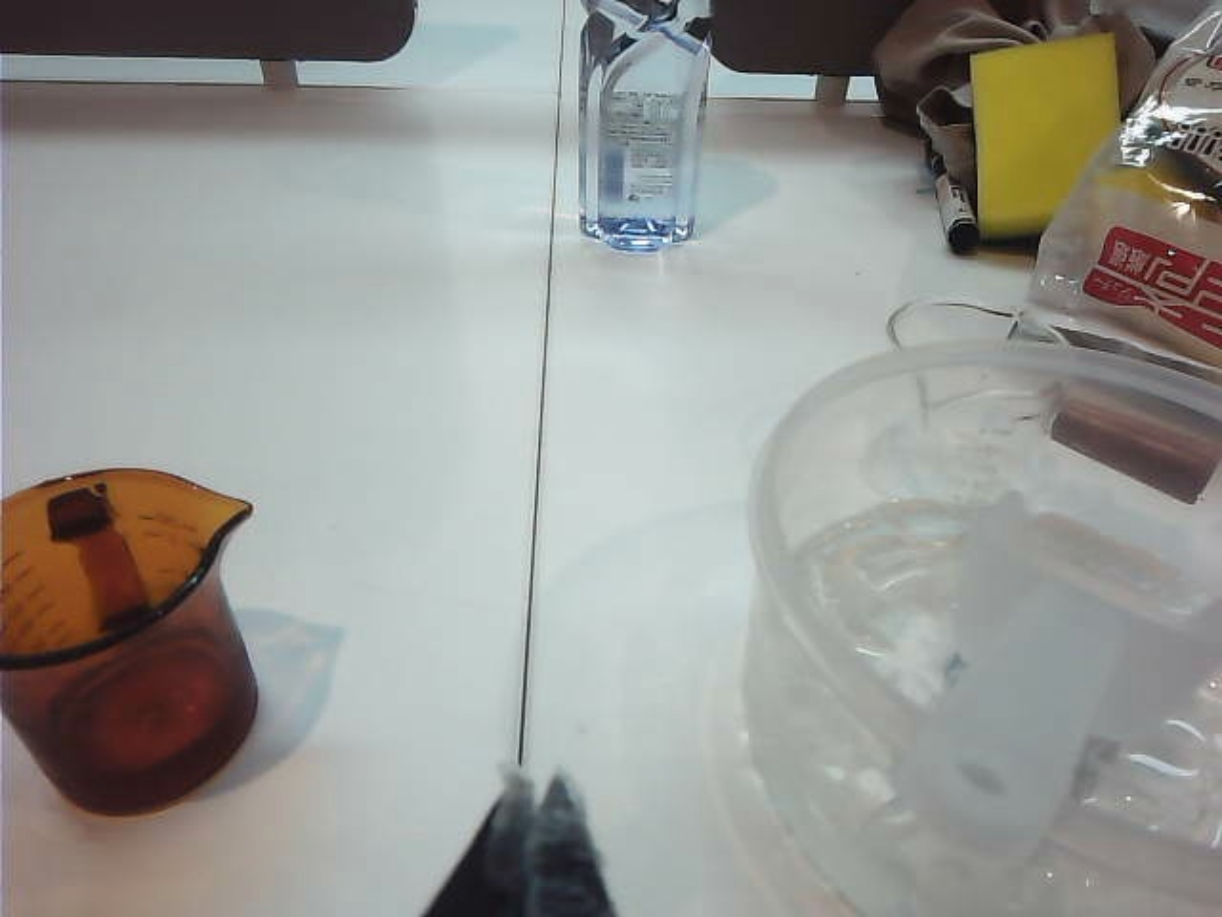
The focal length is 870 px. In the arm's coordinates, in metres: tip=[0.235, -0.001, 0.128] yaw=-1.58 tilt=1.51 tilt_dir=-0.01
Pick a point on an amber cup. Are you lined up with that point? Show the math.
Amber cup: at (117, 640)
Going straight down, the gripper lands: below the picture
Offset right in the picture: about -0.089 m
Offset up in the picture: about 0.058 m
Picture right, in the arm's axes = (cos(yaw), sin(yaw)) = (cos(-1.58), sin(-1.58)) = (-0.009, -1.000)
Picture up, in the arm's axes = (-sin(yaw), cos(yaw)) = (1.000, -0.009)
Move = offset right * picture right + offset up * picture up = -0.089 * (-0.009, -1.000) + 0.058 * (1.000, -0.009) = (0.059, 0.088) m
Target = tip + move = (0.235, -0.001) + (0.059, 0.088) = (0.294, 0.087) m
Distance to move = sqrt(0.059^2 + 0.088^2) = 0.106 m
Lined up (within 0.02 m)? 0.106 >= 0.02, so no
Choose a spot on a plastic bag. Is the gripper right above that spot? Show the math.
Plastic bag: at (1165, 209)
Going straight down, the gripper lands: below the picture
Offset right in the picture: about 0.210 m
Offset up in the picture: about 0.275 m
Picture right, in the arm's axes = (cos(yaw), sin(yaw)) = (cos(-1.58), sin(-1.58)) = (-0.009, -1.000)
Picture up, in the arm's axes = (-sin(yaw), cos(yaw)) = (1.000, -0.009)
Move = offset right * picture right + offset up * picture up = 0.210 * (-0.009, -1.000) + 0.275 * (1.000, -0.009) = (0.273, -0.212) m
Target = tip + move = (0.235, -0.001) + (0.273, -0.212) = (0.508, -0.213) m
Distance to move = sqrt(0.273^2 + (-0.212)^2) = 0.346 m
Lined up (within 0.02 m)? 0.346 >= 0.02, so no
